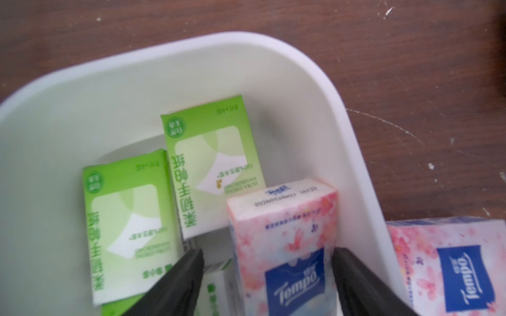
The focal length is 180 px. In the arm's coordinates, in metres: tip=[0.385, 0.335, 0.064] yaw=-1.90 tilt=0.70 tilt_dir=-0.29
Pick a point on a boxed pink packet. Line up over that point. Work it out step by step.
Boxed pink packet: at (287, 235)
Going straight down, the gripper lands at: (266, 261)
Offset right in the image ≈ 0.010 m
Offset up in the image ≈ 0.015 m
Image right, in the arm's axes = (cos(yaw), sin(yaw)) = (cos(-1.90), sin(-1.90)) = (-0.323, -0.946)
Image up, in the arm's axes = (-sin(yaw), cos(yaw)) = (0.946, -0.323)
Move = offset right · image right + offset up · image up = 0.010 · (-0.323, -0.946) + 0.015 · (0.946, -0.323) = (0.011, -0.014) m
New position = tip + move = (0.385, 0.335) + (0.011, -0.014) = (0.396, 0.321) m
Distance to move = √(0.011² + (-0.014)²) = 0.018 m
Lined up already (within 0.02 m)? 0.018 < 0.02, so yes
